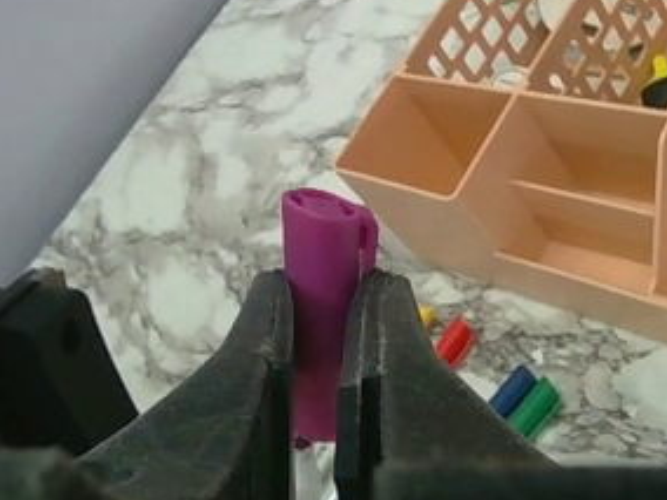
Pixel x=170, y=238 has a depth from the camera of 667 mm.
From the camera's viewpoint, the closer of pixel x=602, y=181 and pixel x=135, y=163 is pixel x=602, y=181.
Between pixel x=38, y=50 and pixel x=569, y=66, the one more in the foreground is pixel x=569, y=66.
A straight line from pixel x=170, y=238 to pixel x=569, y=66 would be 330 mm long.
Pixel x=438, y=228 has a depth from the camera of 452 mm.
